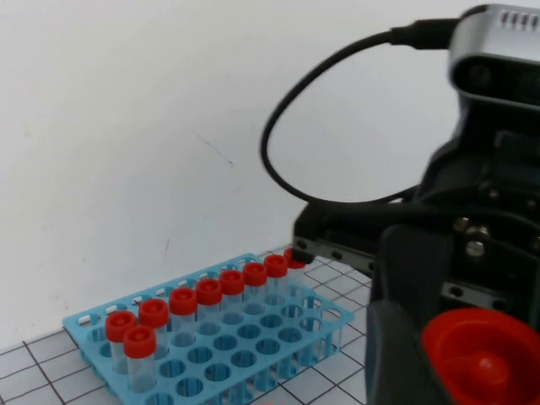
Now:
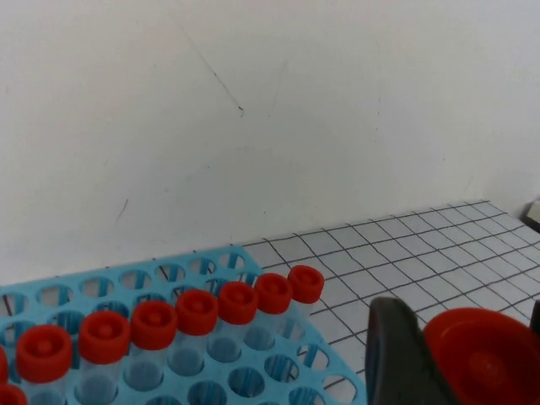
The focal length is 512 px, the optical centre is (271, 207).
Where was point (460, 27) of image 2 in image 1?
[369, 72]
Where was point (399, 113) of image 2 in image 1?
[343, 140]
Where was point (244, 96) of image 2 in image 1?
[230, 152]
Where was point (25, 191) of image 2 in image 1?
[106, 243]
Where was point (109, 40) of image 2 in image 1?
[141, 138]
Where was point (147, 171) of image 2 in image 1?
[177, 216]
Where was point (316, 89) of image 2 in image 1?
[278, 137]
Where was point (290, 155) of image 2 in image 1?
[272, 186]
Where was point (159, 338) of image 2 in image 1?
[214, 297]
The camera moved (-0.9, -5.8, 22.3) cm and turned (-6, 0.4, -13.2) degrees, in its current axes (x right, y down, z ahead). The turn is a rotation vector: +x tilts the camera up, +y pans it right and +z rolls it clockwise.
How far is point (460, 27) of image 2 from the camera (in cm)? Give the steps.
Same point in image 1: (369, 72)
Lens distortion: small
Corrected for the turn = (369, 72) rotated by (6, -0.4, 13.2) degrees = (404, 40)
Shift in x = 404 - 460 = -56 px
Pixels from centre = 404 - 271 = 133 px
Depth = (focal length · move right - pixels from centre · move ahead) / shift = (512 · (-0.9) - 133 · 22.3) / (-56) = (-460.8 - 2965.9) / (-56) = -3426.7 / (-56) = 61.2 cm
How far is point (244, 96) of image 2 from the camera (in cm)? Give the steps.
Same point in image 1: (230, 152)
Lens distortion: small
Corrected for the turn = (230, 152) rotated by (6, -0.4, 13.2) degrees = (246, 89)
Shift in y = 89 - 96 = -7 px, too small to triangulate
Depth ≈ 49.5 cm
